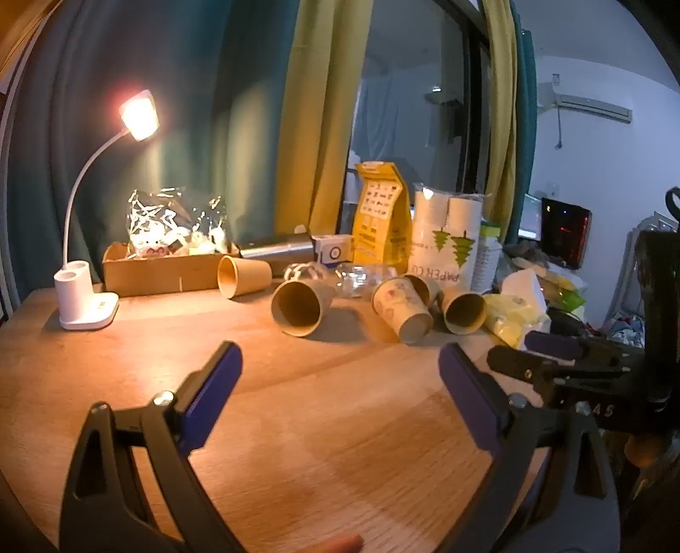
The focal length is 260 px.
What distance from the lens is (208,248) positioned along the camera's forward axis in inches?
17.45

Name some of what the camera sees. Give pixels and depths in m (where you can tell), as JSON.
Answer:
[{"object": "cardboard box", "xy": [162, 272], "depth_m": 0.369}, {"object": "lit white desk lamp", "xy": [85, 298]}, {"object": "wooden table", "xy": [298, 404], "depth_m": 0.223}, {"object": "yellow bag", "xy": [381, 217], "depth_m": 0.555}]

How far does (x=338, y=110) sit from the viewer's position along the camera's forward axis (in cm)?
48.9

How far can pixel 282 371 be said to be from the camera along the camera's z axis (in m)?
0.266

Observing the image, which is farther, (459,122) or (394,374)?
(459,122)

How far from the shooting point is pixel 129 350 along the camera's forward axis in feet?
0.753

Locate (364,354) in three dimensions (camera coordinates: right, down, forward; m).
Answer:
(0.032, 0.098, 0.318)

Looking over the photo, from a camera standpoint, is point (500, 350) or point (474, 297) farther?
point (474, 297)

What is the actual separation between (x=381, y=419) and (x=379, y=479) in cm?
6.7

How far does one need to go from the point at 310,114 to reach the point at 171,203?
1.066 ft

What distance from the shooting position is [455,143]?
3.974ft

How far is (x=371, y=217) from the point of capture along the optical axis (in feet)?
1.939

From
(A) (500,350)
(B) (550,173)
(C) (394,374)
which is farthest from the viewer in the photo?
(B) (550,173)

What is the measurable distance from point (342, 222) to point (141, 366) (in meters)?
0.614

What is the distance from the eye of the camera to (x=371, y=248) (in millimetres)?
588

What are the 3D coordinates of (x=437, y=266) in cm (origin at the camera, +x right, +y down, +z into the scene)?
(20.1, -2.1, 50.4)

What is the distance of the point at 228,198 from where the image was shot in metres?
0.488

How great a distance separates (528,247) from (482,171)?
850mm
